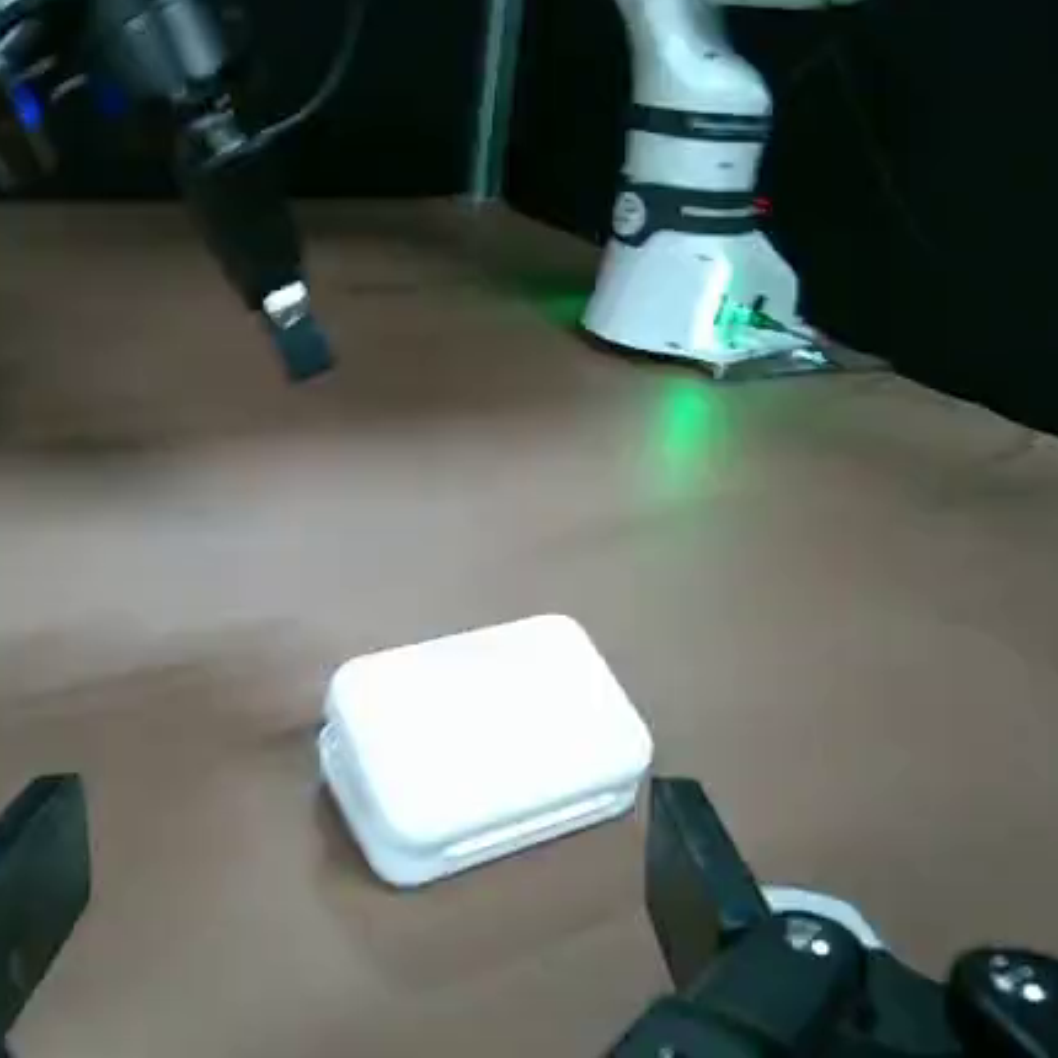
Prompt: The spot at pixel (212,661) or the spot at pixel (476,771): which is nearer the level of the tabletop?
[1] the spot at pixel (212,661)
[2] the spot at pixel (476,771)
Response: 1

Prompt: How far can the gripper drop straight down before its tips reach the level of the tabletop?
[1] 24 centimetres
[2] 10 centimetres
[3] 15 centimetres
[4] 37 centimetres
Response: 3

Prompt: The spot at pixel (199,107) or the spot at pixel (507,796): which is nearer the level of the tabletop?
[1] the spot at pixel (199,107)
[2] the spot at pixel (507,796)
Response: 2

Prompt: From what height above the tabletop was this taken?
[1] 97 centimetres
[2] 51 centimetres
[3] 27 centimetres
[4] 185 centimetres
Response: 3

